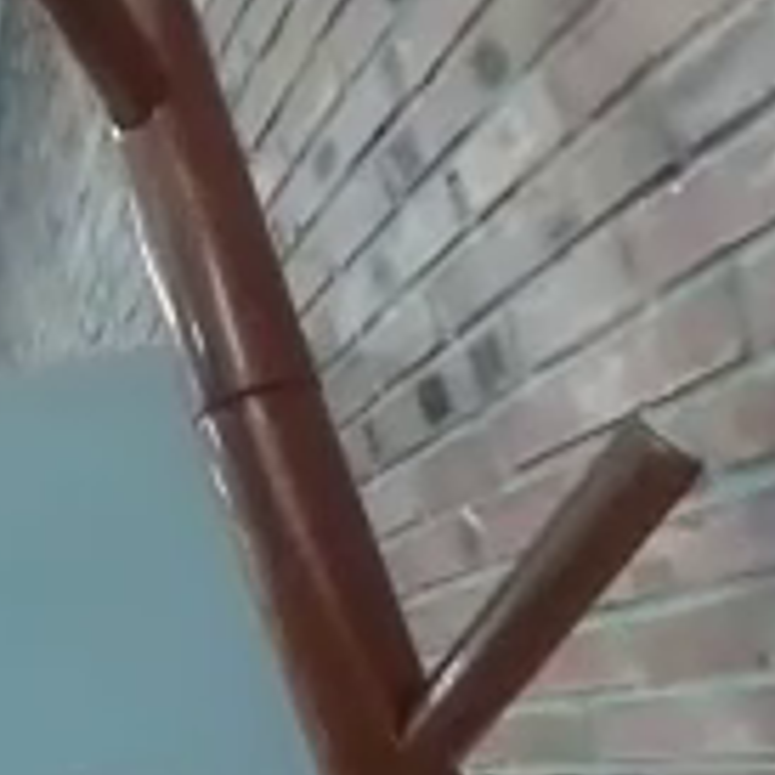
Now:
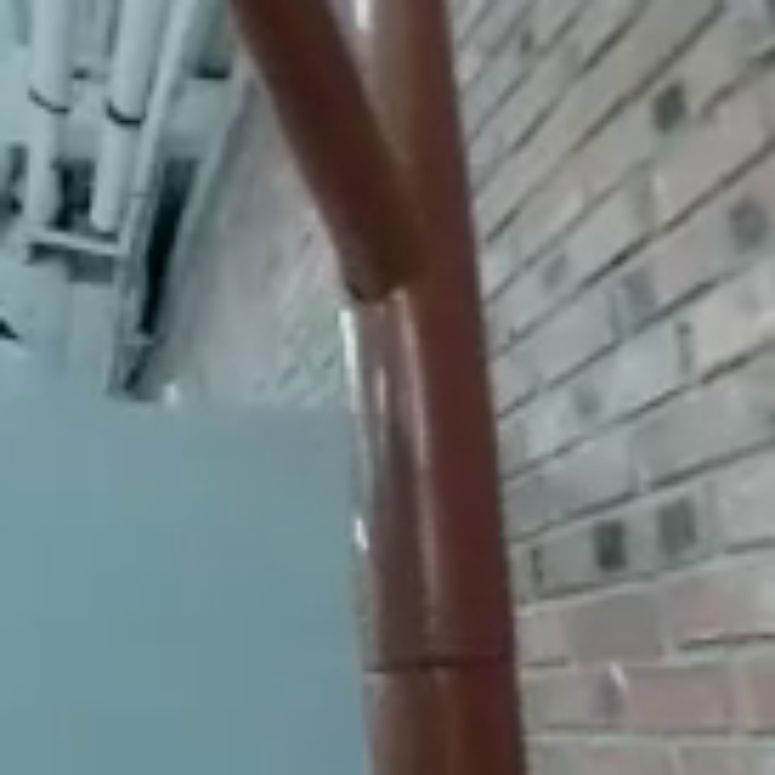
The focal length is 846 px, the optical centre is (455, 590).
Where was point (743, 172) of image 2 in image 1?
[475, 20]
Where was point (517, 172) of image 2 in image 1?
[271, 73]
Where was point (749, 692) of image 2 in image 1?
hidden
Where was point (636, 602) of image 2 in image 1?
[468, 443]
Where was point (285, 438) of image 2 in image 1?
[114, 374]
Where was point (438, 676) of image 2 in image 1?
[254, 411]
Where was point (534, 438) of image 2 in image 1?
[340, 322]
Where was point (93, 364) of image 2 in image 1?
out of view
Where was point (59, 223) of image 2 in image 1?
out of view
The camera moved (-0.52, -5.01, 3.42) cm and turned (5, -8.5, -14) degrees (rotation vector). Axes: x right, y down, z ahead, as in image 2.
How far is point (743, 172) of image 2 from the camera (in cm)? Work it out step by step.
Match in image 1: (475, 20)
Lens distortion: too large to triangulate
Estimated depth ≈ 49.1 cm
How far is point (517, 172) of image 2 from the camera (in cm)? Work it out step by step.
Match in image 1: (271, 73)
Lens distortion: too large to triangulate
Estimated depth ≈ 72.6 cm
